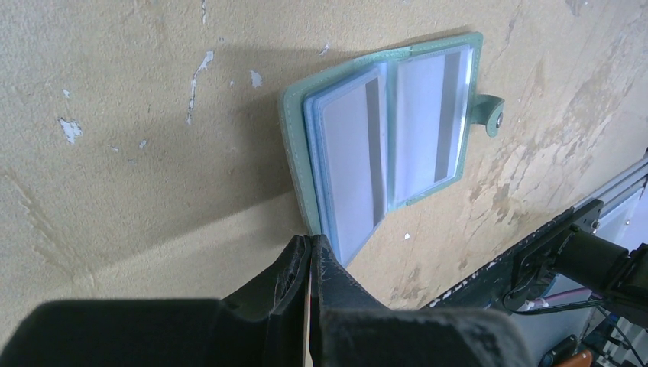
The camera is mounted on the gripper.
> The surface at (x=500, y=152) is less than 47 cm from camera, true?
Yes
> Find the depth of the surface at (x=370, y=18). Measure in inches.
6.4
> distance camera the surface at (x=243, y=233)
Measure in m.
0.169
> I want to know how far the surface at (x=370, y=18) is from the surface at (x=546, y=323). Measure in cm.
59.1
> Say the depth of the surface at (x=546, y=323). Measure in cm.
53.6
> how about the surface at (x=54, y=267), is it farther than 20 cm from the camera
No
